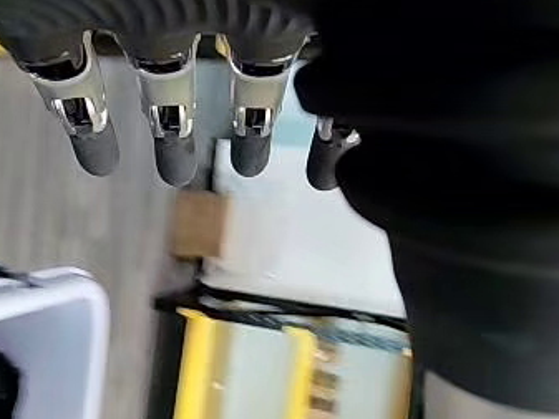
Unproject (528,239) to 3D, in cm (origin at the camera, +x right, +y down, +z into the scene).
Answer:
(2.3, 0.3, 5.3)

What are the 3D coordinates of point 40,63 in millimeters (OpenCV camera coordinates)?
(-54, -33, 118)

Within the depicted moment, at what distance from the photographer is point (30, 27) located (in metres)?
0.091

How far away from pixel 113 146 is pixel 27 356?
28.7cm

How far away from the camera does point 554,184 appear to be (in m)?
0.053

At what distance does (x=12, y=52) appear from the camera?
10.5 cm

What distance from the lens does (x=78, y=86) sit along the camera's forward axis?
0.460 ft

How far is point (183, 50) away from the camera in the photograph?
0.425 feet

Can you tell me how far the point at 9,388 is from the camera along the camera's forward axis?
35.6cm

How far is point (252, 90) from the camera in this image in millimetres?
156

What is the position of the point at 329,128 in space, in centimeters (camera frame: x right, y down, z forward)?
(1.4, -2.3, 16.1)

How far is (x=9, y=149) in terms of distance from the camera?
0.821m

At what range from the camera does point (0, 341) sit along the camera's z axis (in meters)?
0.368

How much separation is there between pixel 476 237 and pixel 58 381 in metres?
0.410
